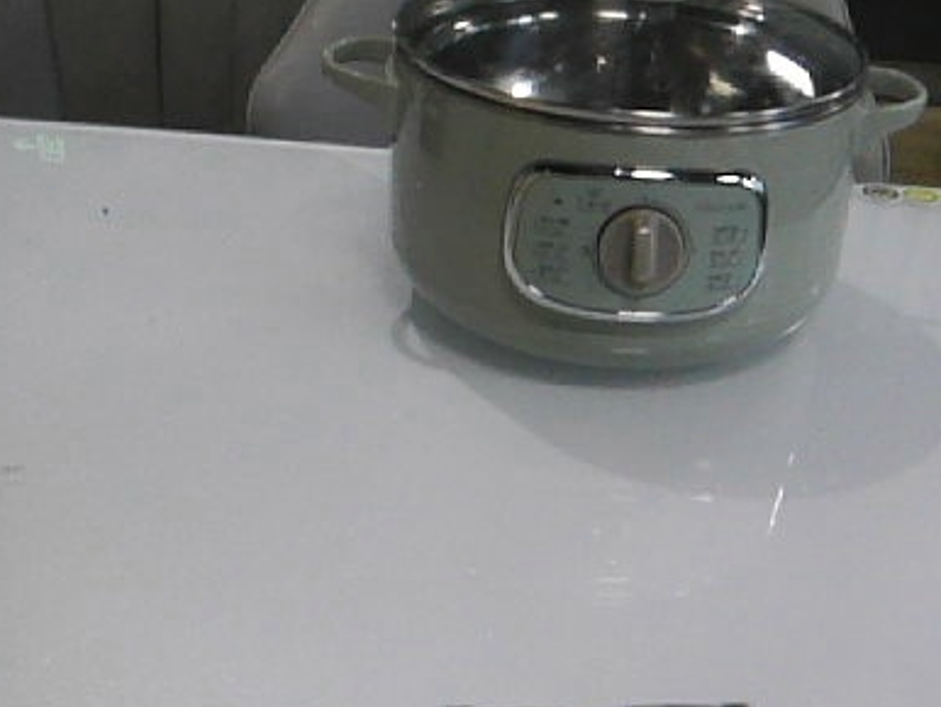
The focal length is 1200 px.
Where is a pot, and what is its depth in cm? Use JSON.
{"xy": [627, 135], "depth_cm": 51.8}
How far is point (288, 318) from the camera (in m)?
0.637
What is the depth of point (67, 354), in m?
0.592
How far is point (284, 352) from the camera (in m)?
0.609
